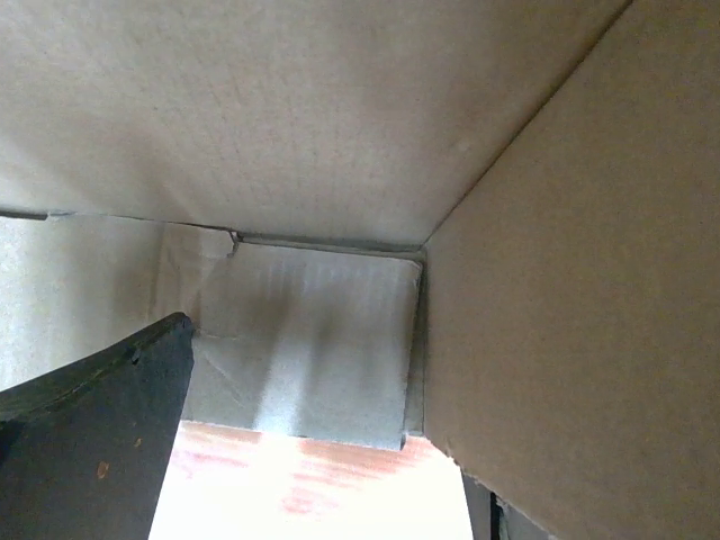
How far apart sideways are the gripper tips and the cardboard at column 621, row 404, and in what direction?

Right 3.9 cm.

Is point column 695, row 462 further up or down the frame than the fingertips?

Down.

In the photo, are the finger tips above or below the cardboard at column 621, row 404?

Above.

